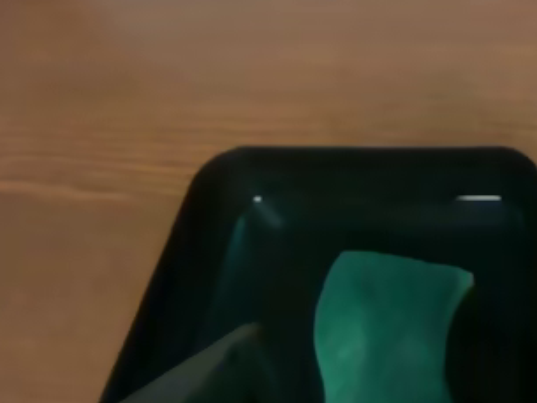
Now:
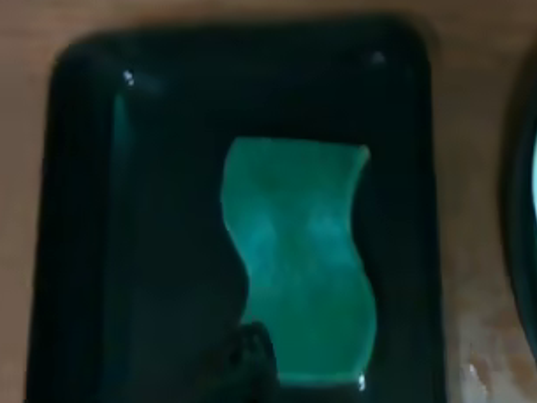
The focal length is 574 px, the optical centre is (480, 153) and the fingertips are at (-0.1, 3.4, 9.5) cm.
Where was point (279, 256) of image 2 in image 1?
[364, 376]
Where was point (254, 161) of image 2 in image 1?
[356, 273]
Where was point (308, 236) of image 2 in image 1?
[399, 358]
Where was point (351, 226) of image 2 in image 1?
[445, 355]
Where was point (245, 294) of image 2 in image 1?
out of view
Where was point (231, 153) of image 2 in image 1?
[335, 266]
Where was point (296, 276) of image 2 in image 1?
[379, 401]
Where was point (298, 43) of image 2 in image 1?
[415, 171]
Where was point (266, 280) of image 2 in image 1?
out of view
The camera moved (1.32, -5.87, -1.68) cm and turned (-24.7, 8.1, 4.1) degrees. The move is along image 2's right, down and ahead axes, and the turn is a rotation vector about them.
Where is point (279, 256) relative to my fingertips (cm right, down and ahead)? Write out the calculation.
In image 1: (364, 376)
Lens distortion: small
Corrected for the turn = (364, 376) rotated by (24.7, -8.1, -4.1) degrees = (294, 131)
Disparity in y = 131 - 256 = -125 px
Pixels from centre = 131 - 153 = -22 px
Depth = (focal length * move down - pixels from centre * move ahead) / disparity = (574 * (-5.87) - (-22) * (-1.68)) / (-125) = (-3369.38 - 36.96) / (-125) = -3406.34 / (-125) = 27.3 cm
Right of the camera = (x - centre x) * depth / focal length = (279 - 480) * 27.3 / 574 = -9.6 cm
Down from the camera = (y - centre y) * depth / focal length = (256 - 153) * 27.3 / 574 = 4.9 cm
Offset = (right, down, depth) - fingertips = (-9.6, 4.9, 27.3) - (-0.1, 3.4, 9.5) = (-9.5, 1.5, 17.8) cm
Would closing now pinch that exact spot? no
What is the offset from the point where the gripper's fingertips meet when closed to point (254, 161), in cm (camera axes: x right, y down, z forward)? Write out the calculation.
In image 1: (356, 273)
Lens distortion: small
Corrected for the turn = (356, 273) rotated by (24.7, -8.1, -4.1) degrees = (267, 33)
Disparity in y = 33 - 161 = -128 px
Pixels from centre = 33 - 153 = -120 px
Depth = (focal length * move down - pixels from centre * move ahead) / disparity = (574 * (-5.87) - (-120) * (-1.68)) / (-128) = (-3369.38 - 201.6) / (-128) = -3570.98 / (-128) = 27.9 cm
Right of the camera = (x - centre x) * depth / focal length = (254 - 480) * 27.9 / 574 = -11.0 cm
Down from the camera = (y - centre y) * depth / focal length = (161 - 153) * 27.9 / 574 = 0.4 cm
Offset = (right, down, depth) - fingertips = (-11.0, 0.4, 27.9) - (-0.1, 3.4, 9.5) = (-10.9, -3.0, 18.4) cm
Would closing now pinch that exact spot? no
